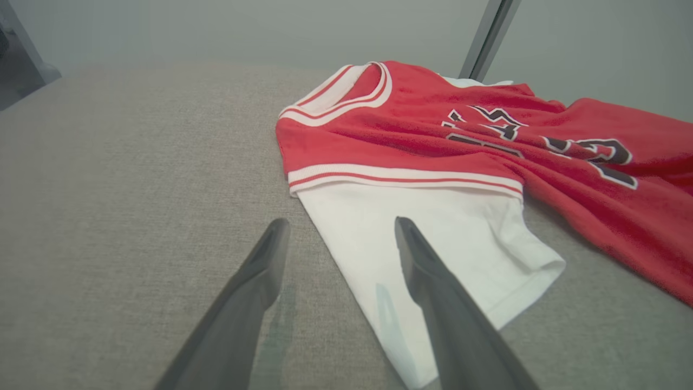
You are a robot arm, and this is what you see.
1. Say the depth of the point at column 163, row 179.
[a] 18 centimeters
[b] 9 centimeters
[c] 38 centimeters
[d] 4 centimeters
a
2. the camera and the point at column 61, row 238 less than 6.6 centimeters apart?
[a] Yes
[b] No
b
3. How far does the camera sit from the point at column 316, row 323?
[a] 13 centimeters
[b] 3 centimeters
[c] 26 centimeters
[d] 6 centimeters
a
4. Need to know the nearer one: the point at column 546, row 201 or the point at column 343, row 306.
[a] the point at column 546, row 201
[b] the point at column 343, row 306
b
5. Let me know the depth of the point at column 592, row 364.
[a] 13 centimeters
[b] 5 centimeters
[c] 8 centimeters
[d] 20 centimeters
a
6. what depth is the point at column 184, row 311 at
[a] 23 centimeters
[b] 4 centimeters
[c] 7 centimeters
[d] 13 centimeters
d
